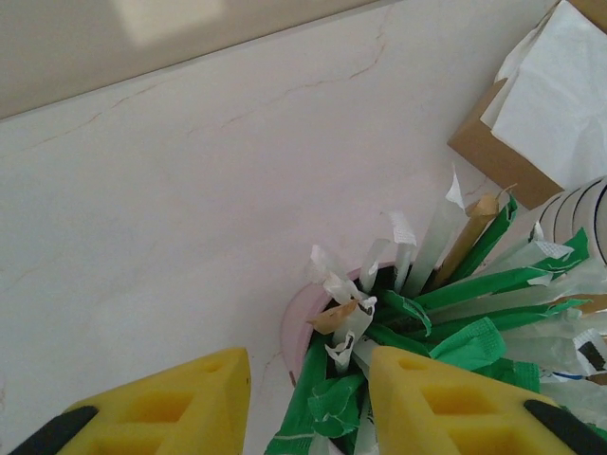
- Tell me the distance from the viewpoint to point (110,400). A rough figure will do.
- About 0.07 metres
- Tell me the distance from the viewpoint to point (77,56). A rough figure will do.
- About 0.32 metres
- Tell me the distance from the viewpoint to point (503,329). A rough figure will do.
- About 0.14 metres
